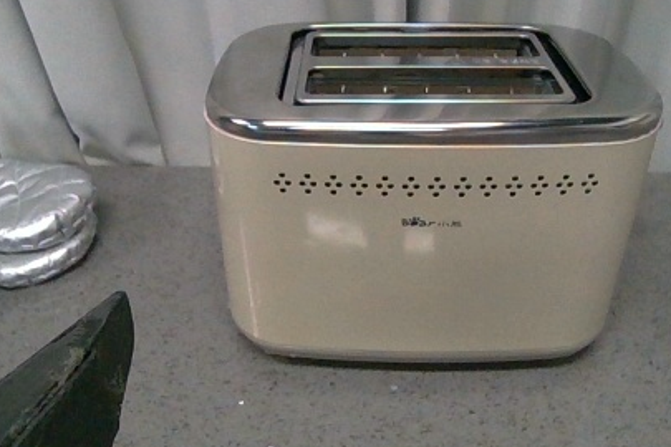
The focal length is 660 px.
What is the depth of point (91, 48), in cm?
56.3
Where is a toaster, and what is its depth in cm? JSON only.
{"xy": [429, 182], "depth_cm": 33.9}
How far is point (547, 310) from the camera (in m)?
0.39
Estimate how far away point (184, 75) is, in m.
0.62
